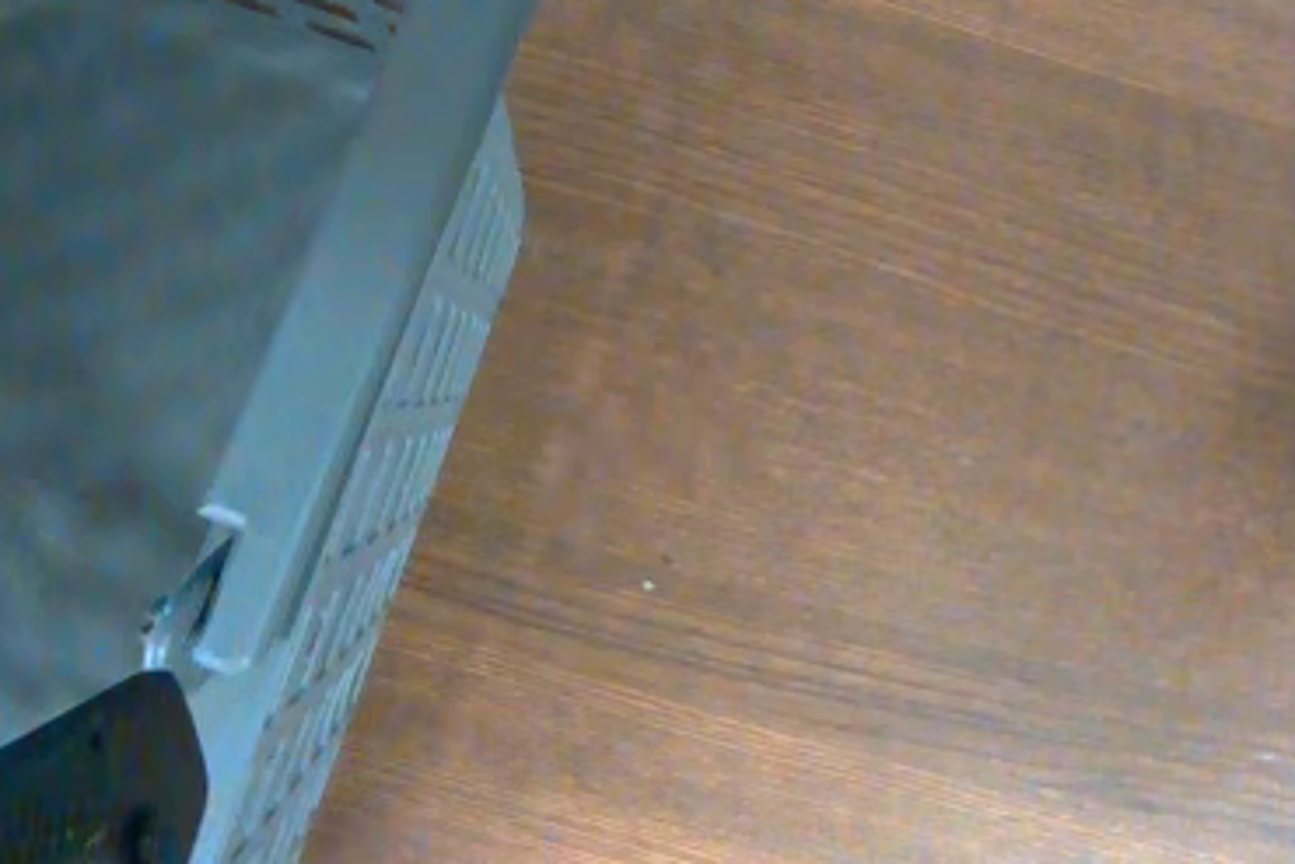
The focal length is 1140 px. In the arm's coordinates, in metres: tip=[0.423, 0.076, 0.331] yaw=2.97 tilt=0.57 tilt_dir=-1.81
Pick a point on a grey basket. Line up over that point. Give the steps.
Grey basket: at (400, 187)
Where the gripper would land: (726, 515)
Offset right in the picture ≈ -0.048 m
Offset up in the picture ≈ 0.059 m
Picture right, in the arm's axes = (cos(yaw), sin(yaw)) = (cos(2.97), sin(2.97)) = (-0.985, 0.171)
Picture up, in the arm's axes = (-sin(yaw), cos(yaw)) = (-0.171, -0.985)
Move = offset right * picture right + offset up * picture up = -0.048 * (-0.985, 0.171) + 0.059 * (-0.171, -0.985) = (0.037, -0.066) m
New position = tip + move = (0.423, 0.076) + (0.037, -0.066) = (0.460, 0.010) m
Distance to move = sqrt(0.037^2 + (-0.066)^2) = 0.076 m
Lined up before the move (within 0.02 m)? 0.076 >= 0.02, so no
